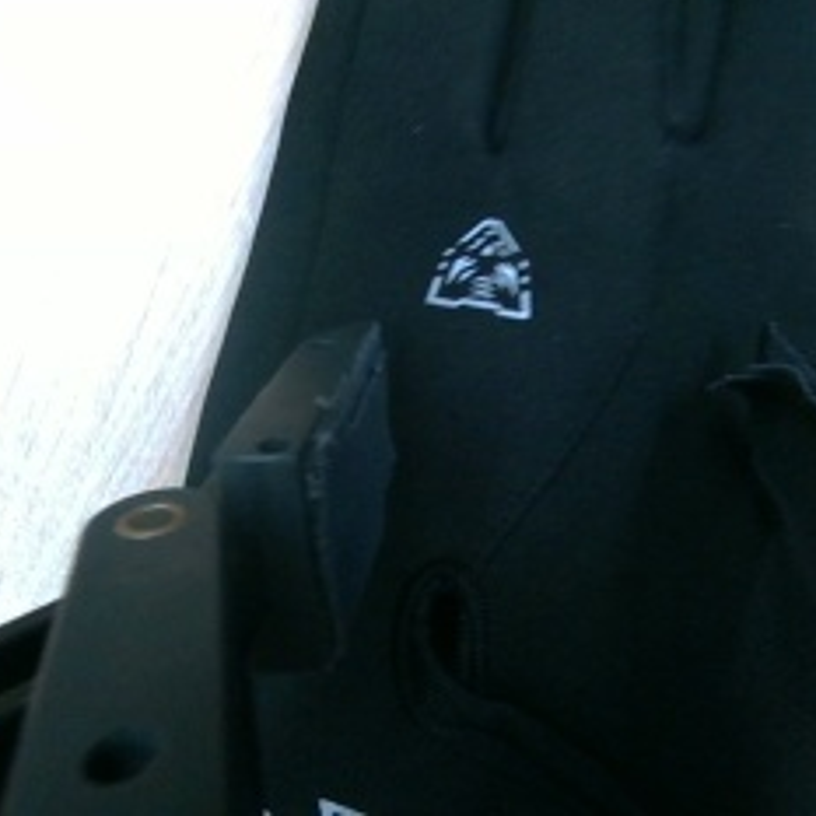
With the gripper fingers opening to 2.8 centimetres, is the white triangular logo near (485, 271) narrow enough to fit between them? Yes or no? yes
To reach the white triangular logo near (485, 271), does the black glove near (621, 187) need to go left or right, judging by the image? left
